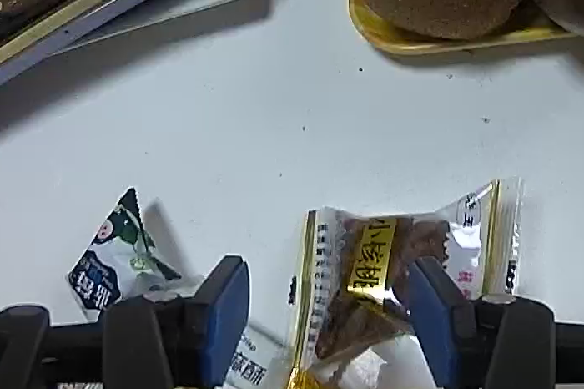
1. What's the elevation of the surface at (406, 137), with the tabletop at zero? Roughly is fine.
0 inches
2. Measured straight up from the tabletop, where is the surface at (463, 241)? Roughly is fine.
1 inch
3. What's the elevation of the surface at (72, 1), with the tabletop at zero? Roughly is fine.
2 inches
